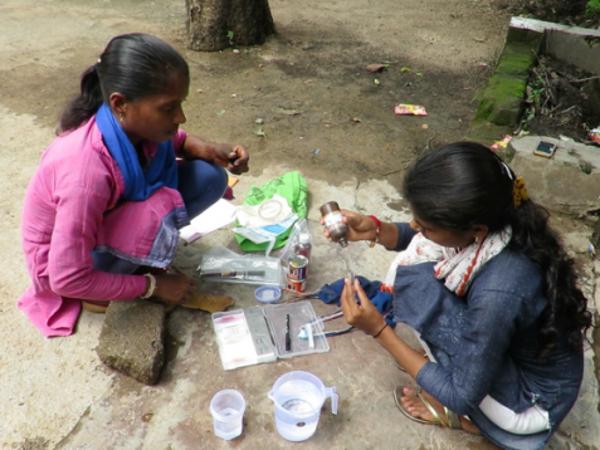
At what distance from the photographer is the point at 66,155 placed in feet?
6.57

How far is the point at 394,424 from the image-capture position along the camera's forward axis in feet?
6.79

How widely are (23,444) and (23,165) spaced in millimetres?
2239

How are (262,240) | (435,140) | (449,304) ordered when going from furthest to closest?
1. (435,140)
2. (262,240)
3. (449,304)

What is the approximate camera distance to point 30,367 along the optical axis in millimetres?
2281

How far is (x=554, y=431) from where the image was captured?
194 cm

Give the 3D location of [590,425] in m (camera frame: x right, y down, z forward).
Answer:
(1.23, 0.85, 2.08)

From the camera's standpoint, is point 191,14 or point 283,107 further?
point 191,14

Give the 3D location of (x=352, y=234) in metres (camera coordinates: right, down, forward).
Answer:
(0.24, 0.04, 2.30)

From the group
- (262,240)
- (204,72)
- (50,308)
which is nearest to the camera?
(50,308)

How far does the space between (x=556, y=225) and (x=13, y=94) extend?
14.9ft

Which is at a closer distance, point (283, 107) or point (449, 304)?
point (449, 304)

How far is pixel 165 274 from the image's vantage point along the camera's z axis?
2534 mm

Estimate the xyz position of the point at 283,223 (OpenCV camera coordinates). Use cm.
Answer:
(-9, -1, 308)

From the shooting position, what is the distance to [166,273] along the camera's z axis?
103 inches

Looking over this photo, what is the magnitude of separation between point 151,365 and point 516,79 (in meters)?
3.86

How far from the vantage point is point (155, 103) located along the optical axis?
2023 millimetres

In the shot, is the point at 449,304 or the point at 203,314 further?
the point at 203,314

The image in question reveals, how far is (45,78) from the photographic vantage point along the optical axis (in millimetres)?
5027

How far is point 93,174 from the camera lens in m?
1.98

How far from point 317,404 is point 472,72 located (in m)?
4.65

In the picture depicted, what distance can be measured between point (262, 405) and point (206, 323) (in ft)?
1.79

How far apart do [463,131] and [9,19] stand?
17.9 ft
